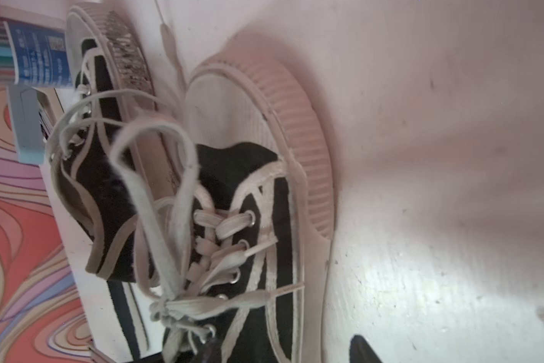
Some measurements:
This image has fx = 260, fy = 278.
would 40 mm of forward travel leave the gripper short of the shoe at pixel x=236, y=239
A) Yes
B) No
A) Yes
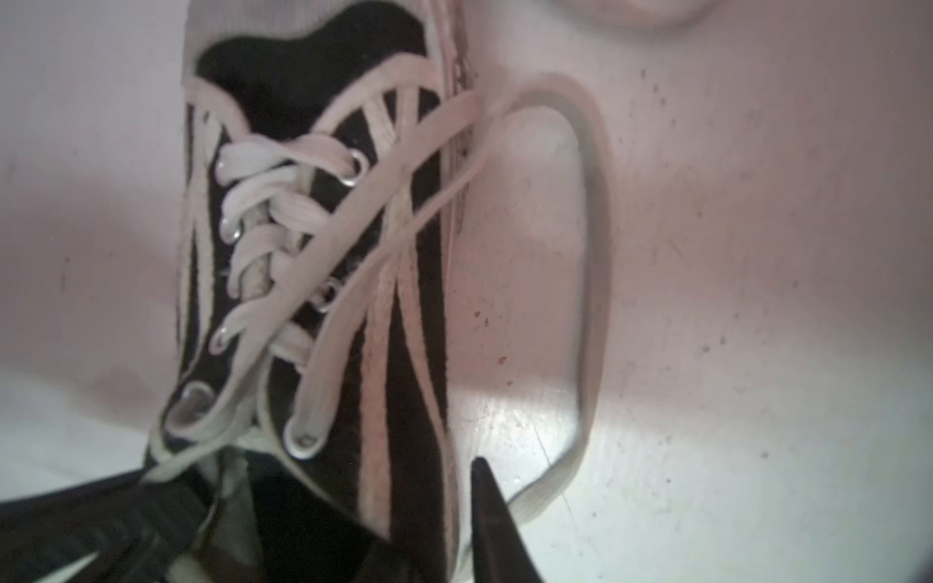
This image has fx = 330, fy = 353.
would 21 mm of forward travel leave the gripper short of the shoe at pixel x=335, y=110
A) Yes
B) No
A) Yes
